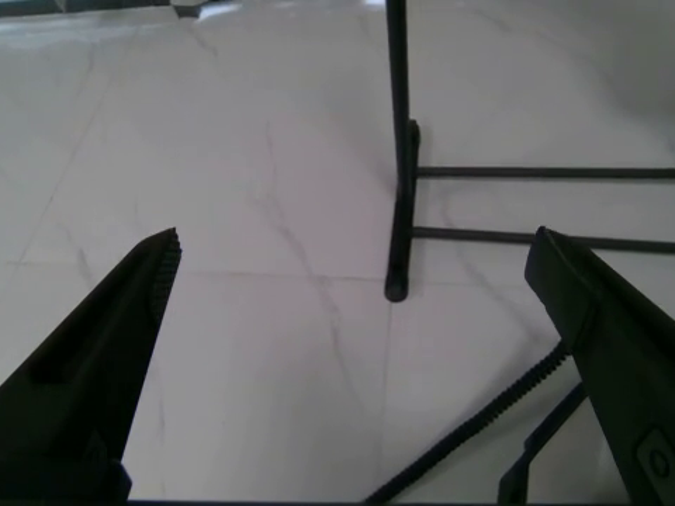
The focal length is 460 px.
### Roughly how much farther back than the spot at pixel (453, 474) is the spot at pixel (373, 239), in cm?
Roughly 21.1 centimeters

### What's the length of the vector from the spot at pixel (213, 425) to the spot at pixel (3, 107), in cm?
Roughly 111.3 centimeters

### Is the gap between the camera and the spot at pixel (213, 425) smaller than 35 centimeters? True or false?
False

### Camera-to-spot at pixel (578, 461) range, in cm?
Roughly 65.4 centimeters

